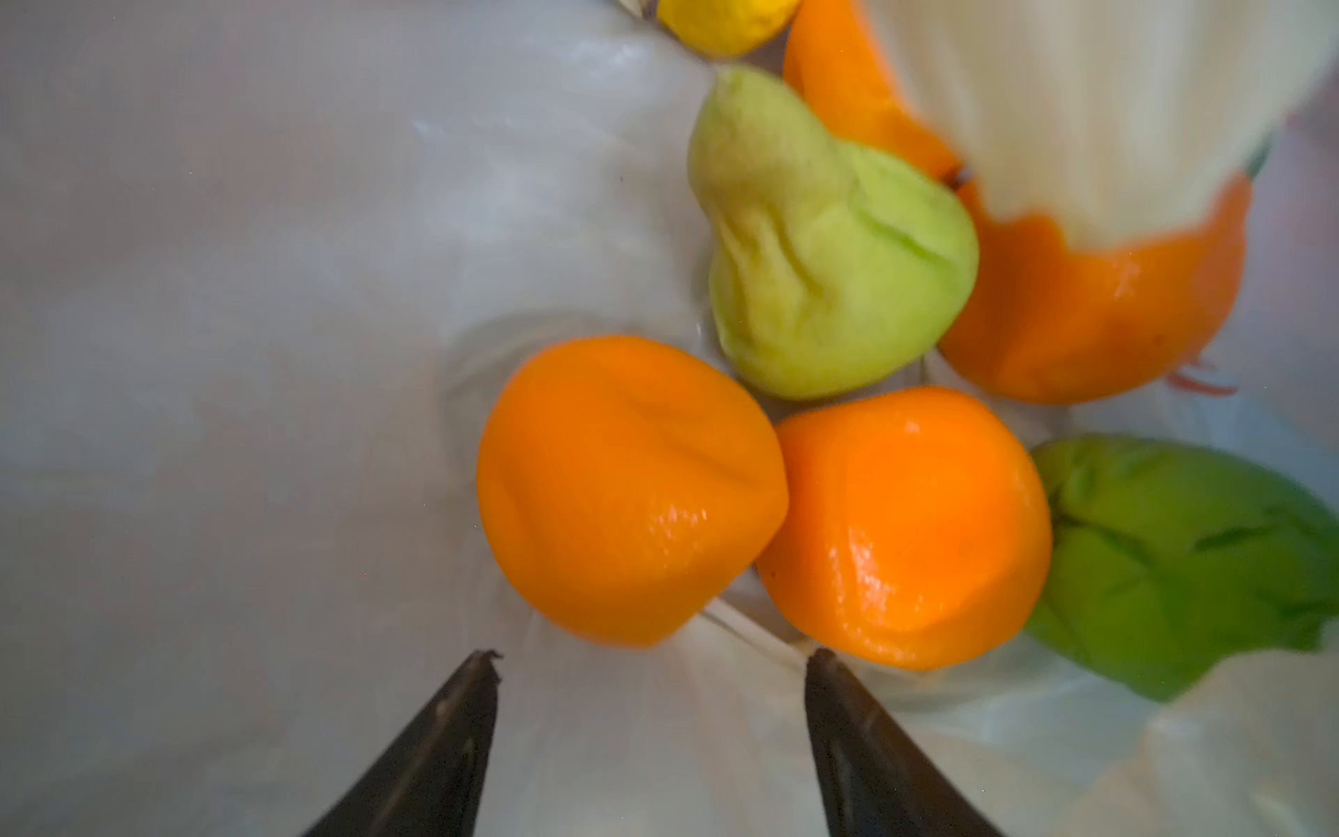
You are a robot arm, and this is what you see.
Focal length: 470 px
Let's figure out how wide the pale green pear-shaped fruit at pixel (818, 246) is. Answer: Looks like 0.076 m.
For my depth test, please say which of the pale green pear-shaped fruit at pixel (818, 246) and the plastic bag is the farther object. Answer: The plastic bag is further.
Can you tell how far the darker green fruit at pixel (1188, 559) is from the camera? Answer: Around 0.106 m.
